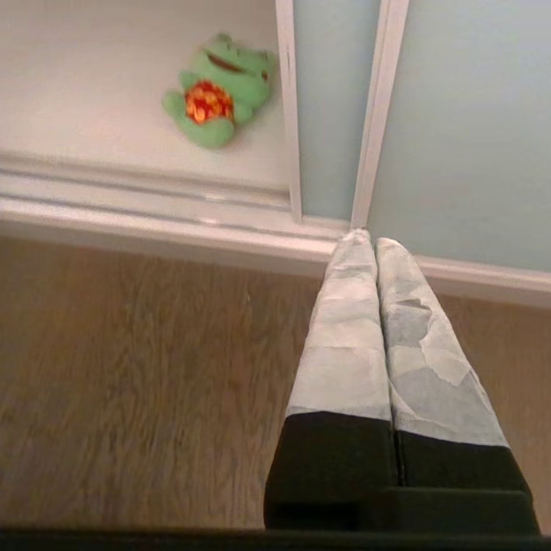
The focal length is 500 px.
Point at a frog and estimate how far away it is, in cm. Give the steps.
Pixel: (226, 79)
Edge pixels: (183, 133), (254, 50)
Size in the image = sqrt((254 - 183)^2 + (133 - 50)^2) = 109 px
True size: about 16.4 cm
Depth = focal length * true size / size in the image = 500 * 16.4 / 109 = 75.2 cm
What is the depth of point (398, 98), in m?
0.430
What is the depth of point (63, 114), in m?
0.766
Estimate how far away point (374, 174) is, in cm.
52.2
